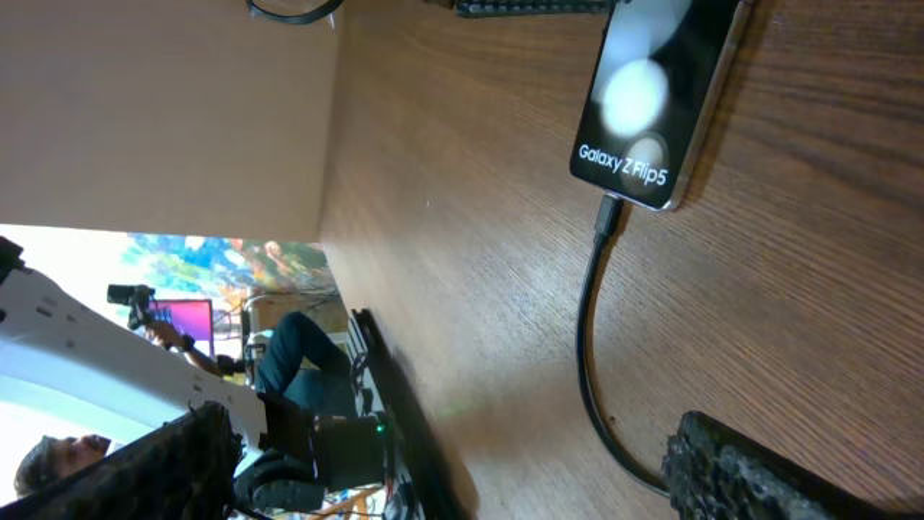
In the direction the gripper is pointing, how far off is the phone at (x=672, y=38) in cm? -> That'd be 15.2cm.
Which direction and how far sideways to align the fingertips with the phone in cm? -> 9.2cm to the right, roughly.
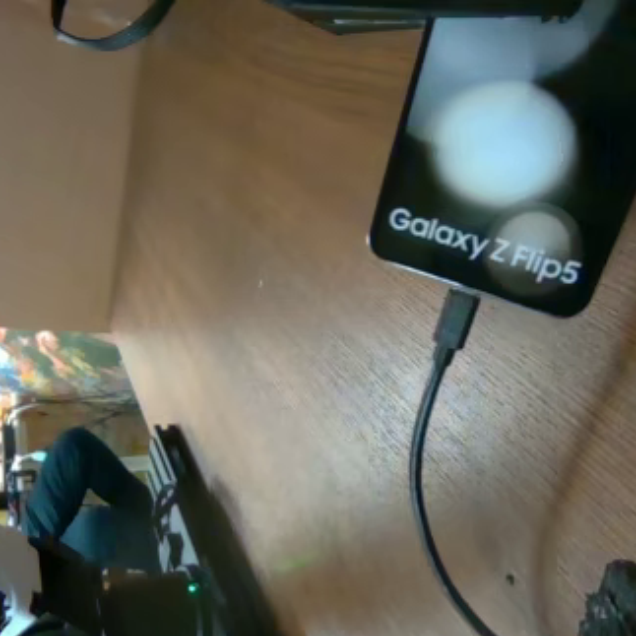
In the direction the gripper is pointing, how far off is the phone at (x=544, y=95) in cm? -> That'd be 11.3cm.
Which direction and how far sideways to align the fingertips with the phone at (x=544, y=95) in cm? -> 6.5cm to the right, roughly.
